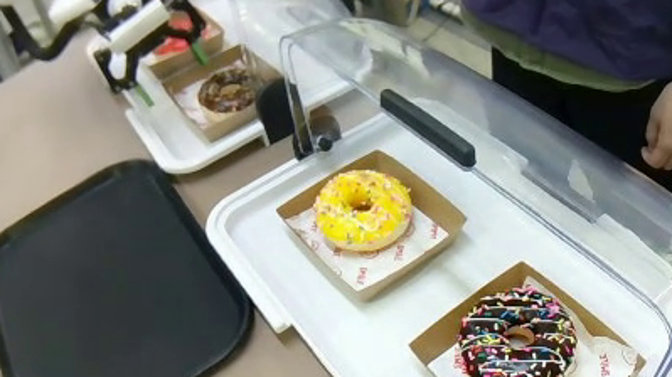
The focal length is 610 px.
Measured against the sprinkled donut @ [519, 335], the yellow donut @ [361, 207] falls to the left in the image.
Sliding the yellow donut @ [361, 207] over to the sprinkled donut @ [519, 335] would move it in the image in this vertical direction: down.
